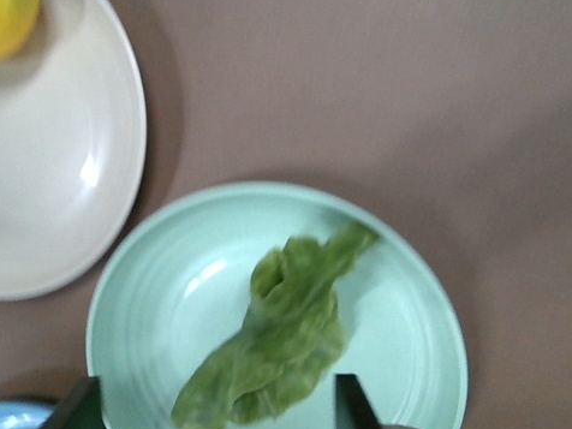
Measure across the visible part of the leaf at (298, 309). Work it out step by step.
Physical size ≈ 13.0 cm
Edge pixels: (229, 424), (352, 222)
Size in the image = √((352 - 229)² + (424 - 222)²) = 237 px
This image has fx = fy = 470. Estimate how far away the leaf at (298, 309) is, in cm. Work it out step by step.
Depth = focal length × physical size / size in the image = 470 × 13.0 / 237 = 25.8 cm
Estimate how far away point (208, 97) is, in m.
0.25
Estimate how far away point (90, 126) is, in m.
0.25
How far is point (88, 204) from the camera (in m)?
0.26
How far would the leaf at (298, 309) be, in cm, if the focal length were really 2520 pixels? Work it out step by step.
Depth = focal length × physical size / size in the image = 2520 × 13.0 / 237 = 138.2 cm
